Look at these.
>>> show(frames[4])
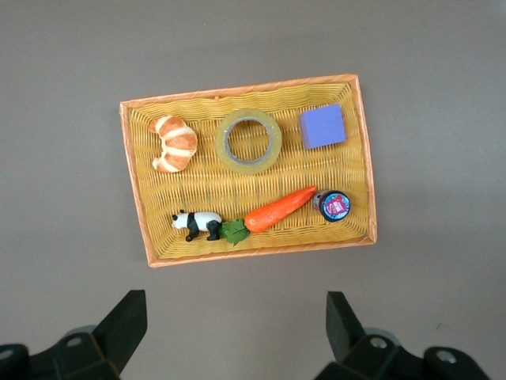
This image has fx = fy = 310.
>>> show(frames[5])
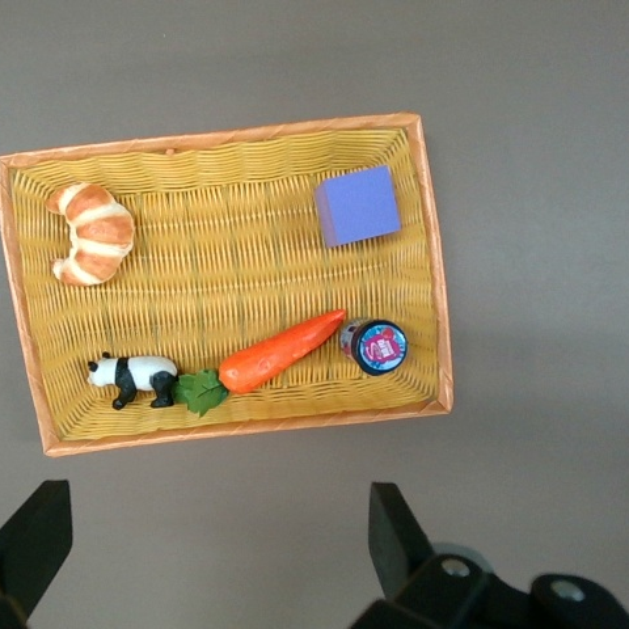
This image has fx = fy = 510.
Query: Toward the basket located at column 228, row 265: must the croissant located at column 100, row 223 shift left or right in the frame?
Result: right
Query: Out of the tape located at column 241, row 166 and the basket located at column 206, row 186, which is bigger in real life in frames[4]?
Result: the basket
